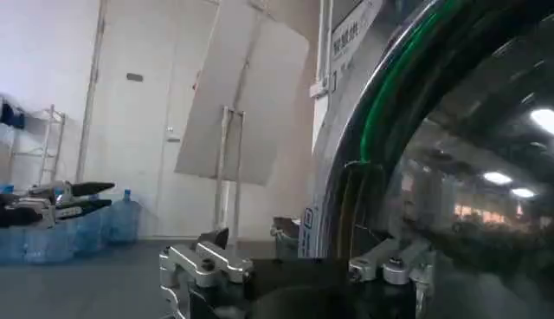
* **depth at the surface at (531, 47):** 0.2 m
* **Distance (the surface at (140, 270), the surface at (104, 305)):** 0.5 m
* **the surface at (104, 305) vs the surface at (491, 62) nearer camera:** the surface at (491, 62)
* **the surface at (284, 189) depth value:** 3.0 m
